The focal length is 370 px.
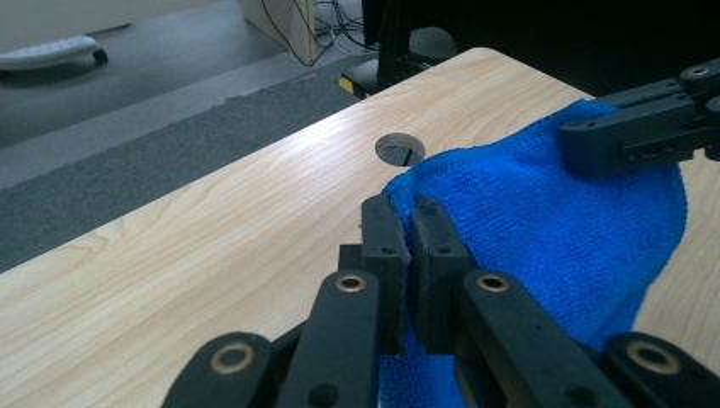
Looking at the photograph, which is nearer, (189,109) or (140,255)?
(140,255)

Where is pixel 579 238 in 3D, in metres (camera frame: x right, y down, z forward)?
(0.083, 0.013, 0.138)

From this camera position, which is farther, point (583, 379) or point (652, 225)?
point (652, 225)

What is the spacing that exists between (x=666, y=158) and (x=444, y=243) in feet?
0.335

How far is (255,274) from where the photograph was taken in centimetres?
26.7

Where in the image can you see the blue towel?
(544, 230)

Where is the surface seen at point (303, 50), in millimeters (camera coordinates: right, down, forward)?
(-245, -655, 1567)

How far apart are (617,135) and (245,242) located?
243mm

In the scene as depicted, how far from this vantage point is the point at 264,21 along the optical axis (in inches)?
67.04

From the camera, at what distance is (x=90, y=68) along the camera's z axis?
146.9cm

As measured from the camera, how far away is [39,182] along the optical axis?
107.8 cm

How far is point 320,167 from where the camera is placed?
34.1cm

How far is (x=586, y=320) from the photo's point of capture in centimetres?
11.9

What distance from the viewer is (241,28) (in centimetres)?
175.1

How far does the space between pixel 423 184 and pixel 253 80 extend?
4.936 ft

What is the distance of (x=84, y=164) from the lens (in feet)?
3.720

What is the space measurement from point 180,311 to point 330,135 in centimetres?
20.9

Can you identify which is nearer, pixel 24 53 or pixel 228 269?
pixel 228 269
